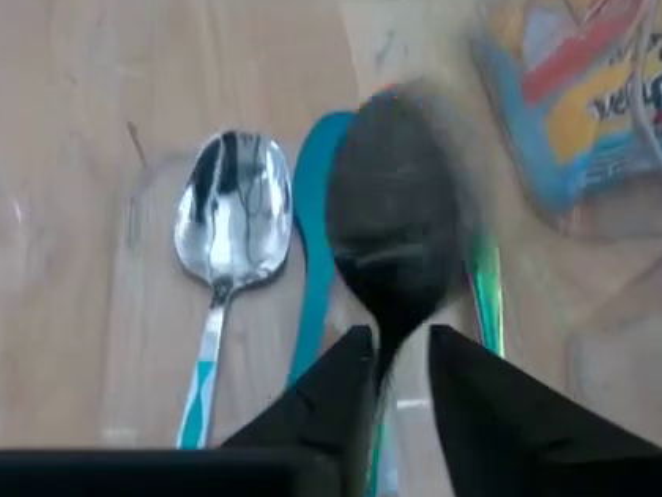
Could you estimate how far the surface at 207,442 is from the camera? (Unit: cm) I'd estimate 16.8 cm.
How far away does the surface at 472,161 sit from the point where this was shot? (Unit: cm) It's roughly 23.8 cm from the lens.
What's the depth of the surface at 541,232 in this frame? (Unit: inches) Maybe 8.9 in.
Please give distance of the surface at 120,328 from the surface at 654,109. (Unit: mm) It's about 225 mm.
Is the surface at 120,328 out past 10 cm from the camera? yes
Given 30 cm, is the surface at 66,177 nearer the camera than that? yes
